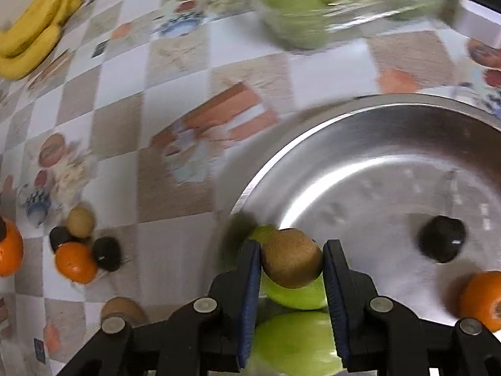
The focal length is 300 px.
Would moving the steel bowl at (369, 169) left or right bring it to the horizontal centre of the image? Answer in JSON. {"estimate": "left"}
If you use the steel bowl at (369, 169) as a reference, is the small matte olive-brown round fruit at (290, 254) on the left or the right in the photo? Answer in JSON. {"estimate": "left"}
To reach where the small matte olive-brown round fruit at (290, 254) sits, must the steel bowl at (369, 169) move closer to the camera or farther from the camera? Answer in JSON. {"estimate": "closer"}
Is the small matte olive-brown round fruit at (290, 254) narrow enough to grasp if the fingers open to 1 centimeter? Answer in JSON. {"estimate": false}
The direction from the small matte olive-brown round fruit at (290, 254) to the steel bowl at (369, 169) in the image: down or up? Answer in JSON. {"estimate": "up"}
